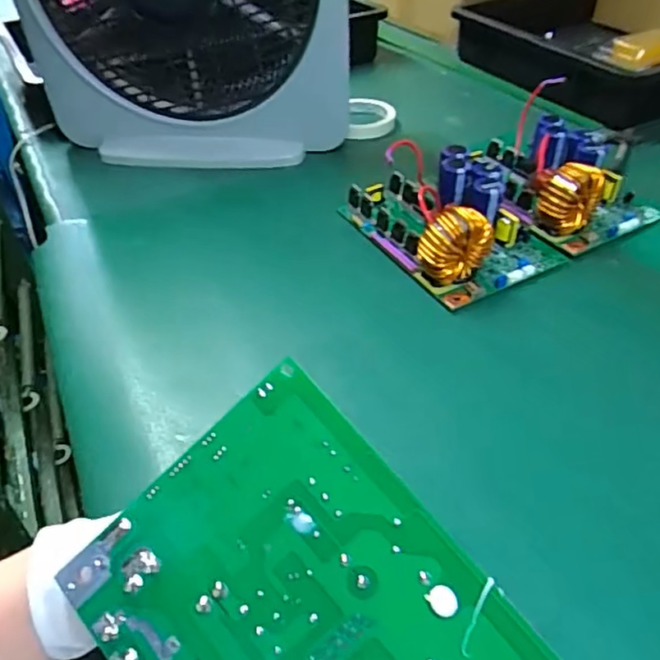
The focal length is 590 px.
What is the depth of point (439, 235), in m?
0.540
